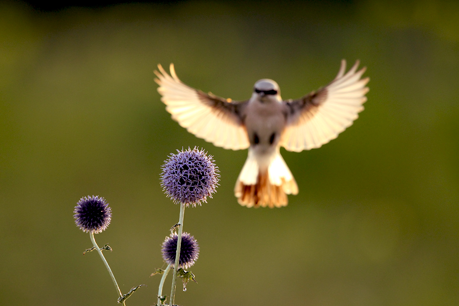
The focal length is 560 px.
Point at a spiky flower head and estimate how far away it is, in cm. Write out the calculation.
Position in the image: (189, 176)
Edges: (164, 191), (213, 162)
Size in the image = √((213 - 164)² + (191 - 162)²) = 57 px
Actual size ≈ 4.3 cm
Distance from the camera = focal length · actual size / size in the image = 560 · 4.3 / 57 = 42.2 cm
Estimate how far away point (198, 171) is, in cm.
41.8
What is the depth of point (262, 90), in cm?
38.5
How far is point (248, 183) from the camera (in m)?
0.429
